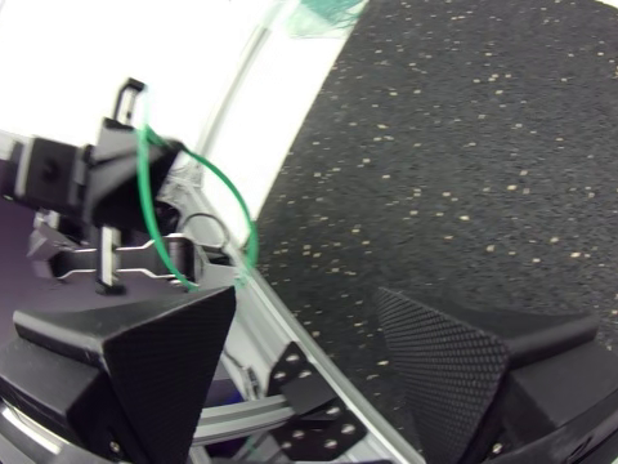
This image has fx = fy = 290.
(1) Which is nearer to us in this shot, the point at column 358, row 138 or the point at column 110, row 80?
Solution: The point at column 358, row 138 is in front.
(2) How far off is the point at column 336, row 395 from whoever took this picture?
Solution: About 30.1 cm from the camera.
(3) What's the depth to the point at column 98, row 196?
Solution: Roughly 14.2 cm.
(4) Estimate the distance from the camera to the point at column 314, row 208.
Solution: I'd estimate 41.7 cm.
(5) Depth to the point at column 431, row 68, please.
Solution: The camera is 30.7 cm from the point at column 431, row 68.
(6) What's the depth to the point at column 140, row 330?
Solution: It's 5.3 cm away.
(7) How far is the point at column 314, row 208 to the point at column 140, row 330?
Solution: Looks like 37.0 cm.
